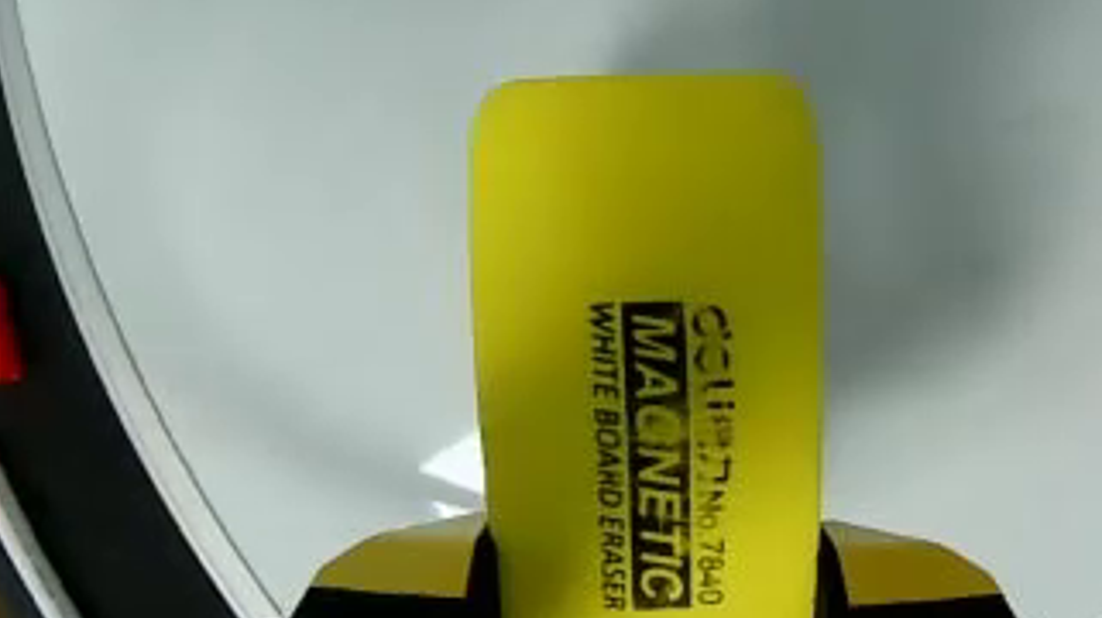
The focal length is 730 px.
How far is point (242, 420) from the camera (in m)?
0.173
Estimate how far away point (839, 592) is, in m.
0.082
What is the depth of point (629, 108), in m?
0.091
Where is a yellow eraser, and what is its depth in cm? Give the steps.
Pixel: (643, 207)
Edges: (482, 420), (818, 420)
Size in the image = 818 - 482 = 336 px
True size: about 4.3 cm
Depth = focal length * true size / size in the image = 730 * 4.3 / 336 = 9.3 cm
